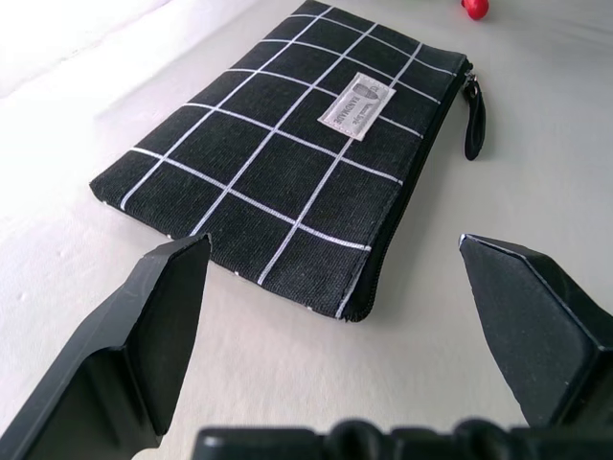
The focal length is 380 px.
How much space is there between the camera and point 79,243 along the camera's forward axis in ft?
0.55

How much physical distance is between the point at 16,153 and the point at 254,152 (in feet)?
0.41

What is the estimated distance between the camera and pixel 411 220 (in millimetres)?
190

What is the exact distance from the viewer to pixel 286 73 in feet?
0.75

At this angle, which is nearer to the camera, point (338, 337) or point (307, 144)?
point (338, 337)

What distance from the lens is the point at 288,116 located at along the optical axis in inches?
8.17

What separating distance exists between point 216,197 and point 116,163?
56mm

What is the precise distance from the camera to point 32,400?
0.05 metres

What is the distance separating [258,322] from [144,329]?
3.76 inches

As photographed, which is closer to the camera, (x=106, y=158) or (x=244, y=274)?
(x=244, y=274)

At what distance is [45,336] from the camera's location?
0.14 meters

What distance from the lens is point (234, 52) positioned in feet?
0.88

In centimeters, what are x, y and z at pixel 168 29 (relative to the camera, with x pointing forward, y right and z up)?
(27.9, -10.4, 15.1)

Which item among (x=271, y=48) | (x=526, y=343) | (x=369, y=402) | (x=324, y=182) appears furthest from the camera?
(x=271, y=48)

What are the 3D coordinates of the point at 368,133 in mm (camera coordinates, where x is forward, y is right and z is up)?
(208, 34, 54)

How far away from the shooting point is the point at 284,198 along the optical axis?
0.582 feet

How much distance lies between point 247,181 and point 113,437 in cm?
13.3

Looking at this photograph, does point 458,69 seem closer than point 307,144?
No

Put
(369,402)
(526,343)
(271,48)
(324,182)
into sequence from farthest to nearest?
(271,48)
(324,182)
(369,402)
(526,343)

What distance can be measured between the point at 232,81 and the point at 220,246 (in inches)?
4.49

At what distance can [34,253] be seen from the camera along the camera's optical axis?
162mm

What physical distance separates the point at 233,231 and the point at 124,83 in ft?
0.48

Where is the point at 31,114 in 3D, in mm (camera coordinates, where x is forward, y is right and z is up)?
(214, -159, 68)
